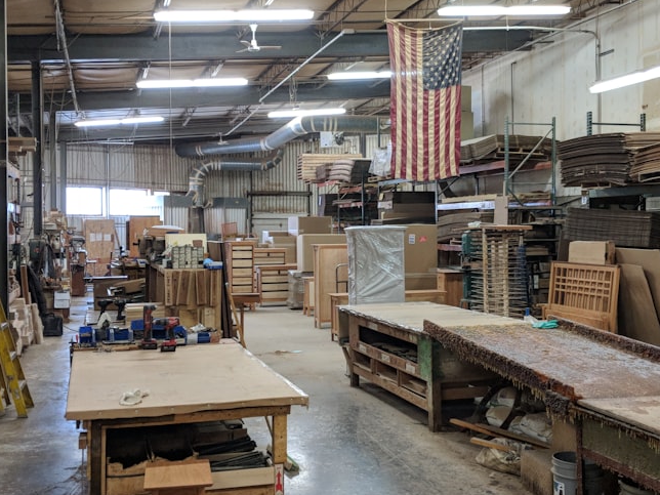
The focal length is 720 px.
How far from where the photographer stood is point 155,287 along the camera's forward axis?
9.45 metres

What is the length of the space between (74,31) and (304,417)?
8.43 metres

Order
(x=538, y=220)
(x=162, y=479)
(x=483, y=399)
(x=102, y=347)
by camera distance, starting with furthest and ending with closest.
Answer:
(x=538, y=220)
(x=483, y=399)
(x=102, y=347)
(x=162, y=479)

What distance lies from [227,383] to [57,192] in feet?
61.0

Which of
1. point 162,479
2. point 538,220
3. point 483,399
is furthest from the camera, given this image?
point 538,220

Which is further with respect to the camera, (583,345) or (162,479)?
(583,345)

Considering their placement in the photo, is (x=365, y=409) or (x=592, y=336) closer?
(x=592, y=336)

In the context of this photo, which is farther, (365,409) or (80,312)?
(80,312)

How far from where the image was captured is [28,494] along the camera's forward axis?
512cm

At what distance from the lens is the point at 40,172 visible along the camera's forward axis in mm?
13489

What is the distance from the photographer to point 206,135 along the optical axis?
24.5 metres

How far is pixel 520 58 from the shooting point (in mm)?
14570

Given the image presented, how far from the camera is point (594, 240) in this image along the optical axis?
9533 millimetres

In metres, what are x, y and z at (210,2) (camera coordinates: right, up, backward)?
(-1.83, 3.76, -10.95)

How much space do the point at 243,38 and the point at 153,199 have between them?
1419 cm

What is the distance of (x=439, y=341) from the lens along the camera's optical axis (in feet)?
20.7

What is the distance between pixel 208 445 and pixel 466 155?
959 centimetres

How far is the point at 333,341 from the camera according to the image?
11659mm

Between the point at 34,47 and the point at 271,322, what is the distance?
21.4ft

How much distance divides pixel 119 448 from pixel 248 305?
30.4 feet

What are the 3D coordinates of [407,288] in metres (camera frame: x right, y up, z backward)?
(1.25, -0.66, -11.65)

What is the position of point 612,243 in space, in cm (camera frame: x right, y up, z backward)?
(352, 5, -894)

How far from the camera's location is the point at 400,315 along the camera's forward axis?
25.9ft
